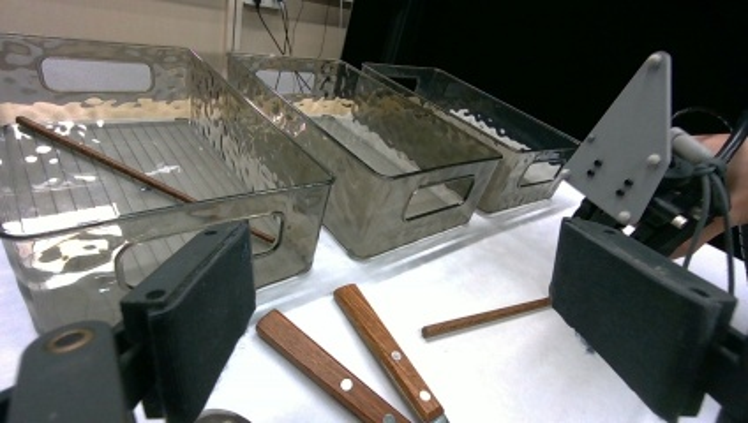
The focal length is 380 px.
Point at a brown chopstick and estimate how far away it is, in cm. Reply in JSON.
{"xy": [78, 147], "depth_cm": 31.3}
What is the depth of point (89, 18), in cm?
105.6
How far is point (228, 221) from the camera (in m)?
0.196
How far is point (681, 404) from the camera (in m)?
0.069
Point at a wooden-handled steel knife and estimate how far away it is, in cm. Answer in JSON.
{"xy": [279, 332], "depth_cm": 21.4}
